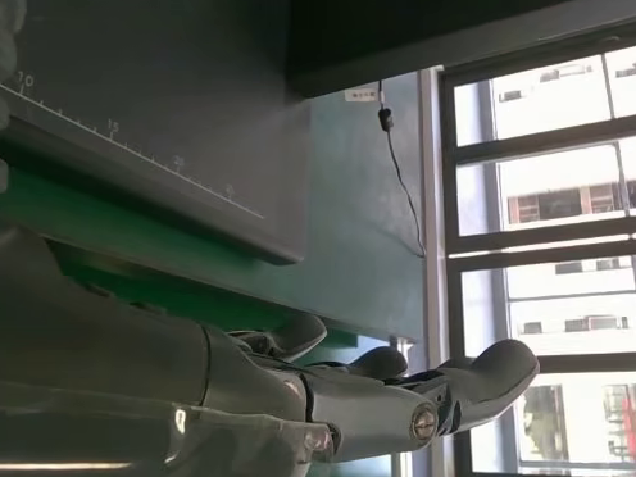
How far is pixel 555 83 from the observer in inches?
113.09

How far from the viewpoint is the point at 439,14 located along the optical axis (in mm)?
379

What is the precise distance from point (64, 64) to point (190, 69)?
88mm

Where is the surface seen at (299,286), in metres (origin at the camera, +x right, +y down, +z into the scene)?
(-0.014, 0.042, 0.487)

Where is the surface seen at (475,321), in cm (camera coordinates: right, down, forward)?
(83.0, 43.7, 284.5)

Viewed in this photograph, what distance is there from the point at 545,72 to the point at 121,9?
306.0 cm

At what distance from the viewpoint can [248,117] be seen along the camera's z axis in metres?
0.394

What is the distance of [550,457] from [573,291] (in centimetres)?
79.6

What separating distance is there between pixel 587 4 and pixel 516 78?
2.934m

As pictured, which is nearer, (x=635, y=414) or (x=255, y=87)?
(x=255, y=87)

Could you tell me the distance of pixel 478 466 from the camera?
2.625m

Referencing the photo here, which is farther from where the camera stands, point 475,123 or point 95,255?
point 475,123

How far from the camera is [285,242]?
0.428 meters

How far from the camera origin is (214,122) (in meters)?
0.363

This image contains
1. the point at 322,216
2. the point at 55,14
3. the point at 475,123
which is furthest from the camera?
the point at 475,123

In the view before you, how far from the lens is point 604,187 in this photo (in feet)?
8.604

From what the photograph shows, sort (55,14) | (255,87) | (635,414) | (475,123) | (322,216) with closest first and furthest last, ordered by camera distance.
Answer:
(55,14) → (255,87) → (322,216) → (635,414) → (475,123)

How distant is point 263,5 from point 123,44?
0.494 ft

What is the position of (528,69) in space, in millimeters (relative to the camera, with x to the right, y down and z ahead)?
(1191, -953, 2970)

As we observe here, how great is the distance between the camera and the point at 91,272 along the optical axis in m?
0.325

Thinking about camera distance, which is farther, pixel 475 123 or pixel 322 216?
pixel 475 123

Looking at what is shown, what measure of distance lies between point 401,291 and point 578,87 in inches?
102.65

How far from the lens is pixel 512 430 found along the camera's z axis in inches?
102.70
